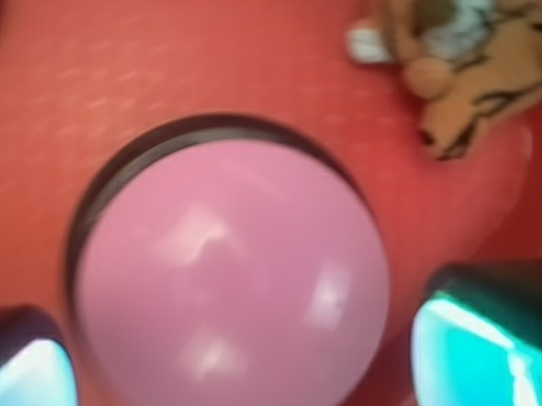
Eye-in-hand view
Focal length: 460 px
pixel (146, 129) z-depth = 131mm
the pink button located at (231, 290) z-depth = 103mm
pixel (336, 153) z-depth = 143mm
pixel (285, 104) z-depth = 139mm
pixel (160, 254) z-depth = 101mm
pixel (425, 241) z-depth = 150mm
